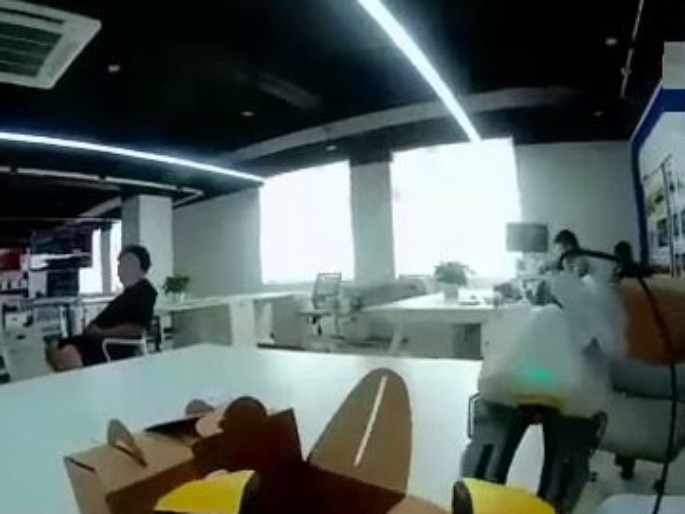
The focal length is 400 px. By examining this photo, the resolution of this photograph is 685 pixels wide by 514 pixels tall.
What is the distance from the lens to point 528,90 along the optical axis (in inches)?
135.21

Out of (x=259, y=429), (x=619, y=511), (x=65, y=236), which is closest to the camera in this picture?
(x=259, y=429)

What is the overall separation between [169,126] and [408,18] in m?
2.591

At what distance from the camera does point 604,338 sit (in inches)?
6.61

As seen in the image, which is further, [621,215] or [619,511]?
[621,215]

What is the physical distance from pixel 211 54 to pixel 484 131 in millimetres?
3108

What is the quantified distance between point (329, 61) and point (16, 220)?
522.3 cm

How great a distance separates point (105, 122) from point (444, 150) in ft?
12.203

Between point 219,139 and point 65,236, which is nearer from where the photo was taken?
point 65,236

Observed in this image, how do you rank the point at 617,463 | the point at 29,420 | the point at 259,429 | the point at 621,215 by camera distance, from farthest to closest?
the point at 621,215 → the point at 617,463 → the point at 29,420 → the point at 259,429

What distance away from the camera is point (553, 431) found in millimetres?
205

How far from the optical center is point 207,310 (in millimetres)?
4006

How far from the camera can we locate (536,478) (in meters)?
0.351

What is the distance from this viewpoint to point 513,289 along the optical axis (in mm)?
2434

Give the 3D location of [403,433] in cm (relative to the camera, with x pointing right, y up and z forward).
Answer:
(4.6, -13.3, 28.2)

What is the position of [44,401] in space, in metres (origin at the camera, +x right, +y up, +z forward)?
(-0.636, -0.286, 0.637)

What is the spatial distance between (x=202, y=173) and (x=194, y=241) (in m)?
1.105

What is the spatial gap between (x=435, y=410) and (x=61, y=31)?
8.099 feet

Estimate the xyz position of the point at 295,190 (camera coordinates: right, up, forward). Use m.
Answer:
(-0.637, 0.901, 5.364)

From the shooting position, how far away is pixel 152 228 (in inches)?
214.44

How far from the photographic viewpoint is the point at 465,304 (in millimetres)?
2466

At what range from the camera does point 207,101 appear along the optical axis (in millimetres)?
3385

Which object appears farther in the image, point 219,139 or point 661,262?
point 219,139
